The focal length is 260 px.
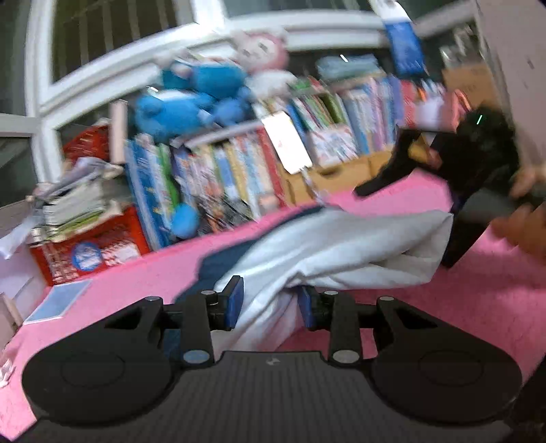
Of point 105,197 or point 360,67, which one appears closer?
point 105,197

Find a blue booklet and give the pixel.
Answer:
(58, 303)

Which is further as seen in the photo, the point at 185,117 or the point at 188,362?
the point at 185,117

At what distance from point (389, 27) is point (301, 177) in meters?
0.609

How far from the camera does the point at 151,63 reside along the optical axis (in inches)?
24.68

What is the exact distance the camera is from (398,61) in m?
0.639

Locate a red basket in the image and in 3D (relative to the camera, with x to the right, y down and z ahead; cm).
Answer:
(85,245), at (-46.1, 5.7, 51.0)

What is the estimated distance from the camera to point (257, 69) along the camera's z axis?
2.062 ft

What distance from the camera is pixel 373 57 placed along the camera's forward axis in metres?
0.676

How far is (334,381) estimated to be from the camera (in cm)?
5.1

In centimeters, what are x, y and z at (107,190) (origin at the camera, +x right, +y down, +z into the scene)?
(-36.6, -7.1, 48.1)

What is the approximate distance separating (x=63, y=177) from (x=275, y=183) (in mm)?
523

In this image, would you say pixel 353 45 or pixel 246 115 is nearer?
pixel 246 115

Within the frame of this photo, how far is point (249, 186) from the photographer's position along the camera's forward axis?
0.645m

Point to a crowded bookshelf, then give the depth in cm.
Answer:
[239,170], 63.4 cm

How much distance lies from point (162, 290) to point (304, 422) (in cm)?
39.2

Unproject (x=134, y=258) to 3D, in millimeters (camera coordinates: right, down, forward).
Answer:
(-327, 85, 545)

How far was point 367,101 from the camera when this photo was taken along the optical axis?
2.097 ft

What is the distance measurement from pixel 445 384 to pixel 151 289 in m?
0.440

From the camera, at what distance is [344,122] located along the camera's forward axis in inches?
26.48
